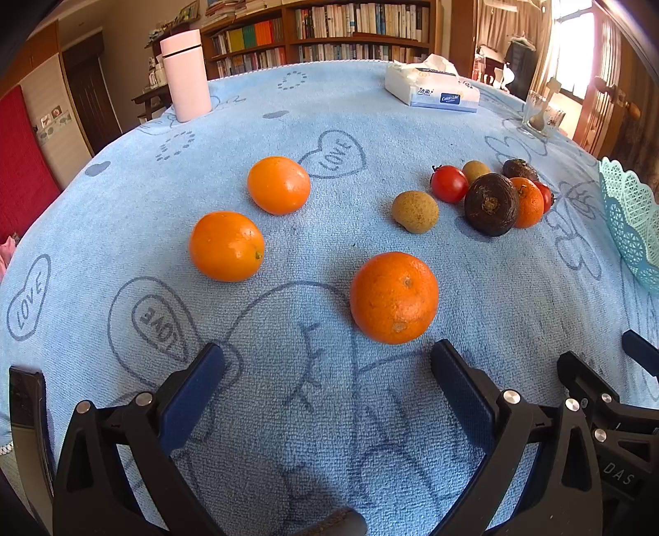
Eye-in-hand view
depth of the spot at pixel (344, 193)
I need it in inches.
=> About 6.7 inches
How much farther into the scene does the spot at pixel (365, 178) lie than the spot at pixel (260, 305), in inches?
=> About 2.3 inches
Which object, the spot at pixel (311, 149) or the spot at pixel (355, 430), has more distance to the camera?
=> The spot at pixel (311, 149)
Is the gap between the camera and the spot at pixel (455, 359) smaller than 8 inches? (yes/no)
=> Yes
